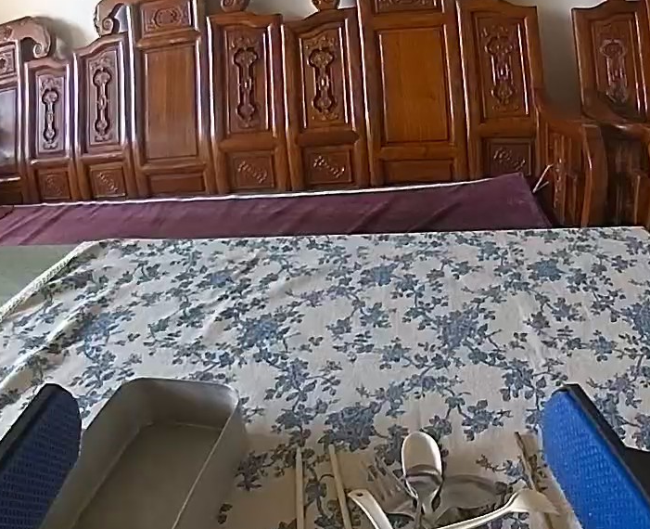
point x=593, y=148 distance from viewpoint (millimeters): 884
est. distance point x=593, y=148 to point x=175, y=277 (millimeters): 719
more distant of point x=235, y=87 / point x=149, y=381: point x=235, y=87
est. distance point x=490, y=186 to point x=624, y=136 (millimeters): 462
depth of point x=624, y=136 (millimeters): 964
distance from camera to point x=175, y=277 (millimeters): 850
point x=490, y=186 distance from lens (millimeters): 1397
real distance point x=149, y=381 to point x=235, y=87 (millimeters): 1222
